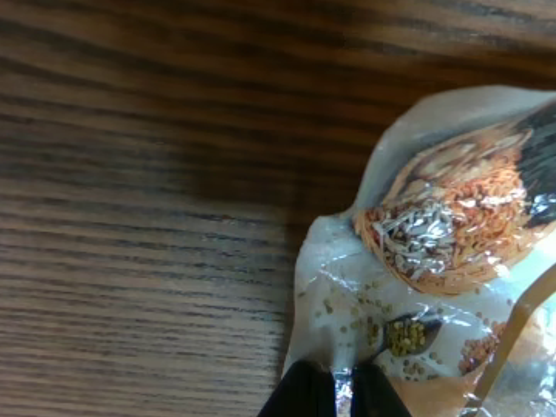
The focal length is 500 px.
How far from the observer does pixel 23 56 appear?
7.6 cm

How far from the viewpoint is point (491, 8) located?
64 millimetres

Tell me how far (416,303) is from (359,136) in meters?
0.030

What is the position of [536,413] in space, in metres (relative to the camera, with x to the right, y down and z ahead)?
(0.053, 0.042, 0.097)

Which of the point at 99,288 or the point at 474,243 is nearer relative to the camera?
the point at 474,243

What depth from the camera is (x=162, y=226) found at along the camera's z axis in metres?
0.089

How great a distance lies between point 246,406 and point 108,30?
8.2cm

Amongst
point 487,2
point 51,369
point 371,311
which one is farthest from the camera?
point 51,369

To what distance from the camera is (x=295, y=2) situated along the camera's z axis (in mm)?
68

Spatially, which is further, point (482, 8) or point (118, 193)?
point (118, 193)

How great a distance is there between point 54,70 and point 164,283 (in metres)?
0.040

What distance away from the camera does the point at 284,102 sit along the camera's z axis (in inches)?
2.97

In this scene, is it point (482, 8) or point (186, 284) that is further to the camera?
point (186, 284)

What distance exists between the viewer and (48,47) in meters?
0.075

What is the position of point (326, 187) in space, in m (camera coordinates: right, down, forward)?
(0.008, -0.003, 0.082)

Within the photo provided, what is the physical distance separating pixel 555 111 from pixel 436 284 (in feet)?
0.107

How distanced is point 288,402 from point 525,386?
0.168 feet

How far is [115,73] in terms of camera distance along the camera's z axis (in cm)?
7.6

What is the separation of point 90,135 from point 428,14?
0.176 feet

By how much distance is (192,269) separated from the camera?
93 millimetres

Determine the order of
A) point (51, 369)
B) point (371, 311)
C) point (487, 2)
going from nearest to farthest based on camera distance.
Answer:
point (487, 2) < point (371, 311) < point (51, 369)

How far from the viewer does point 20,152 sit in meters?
0.084

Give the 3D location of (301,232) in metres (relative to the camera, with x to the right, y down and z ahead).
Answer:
(0.004, 0.004, 0.087)
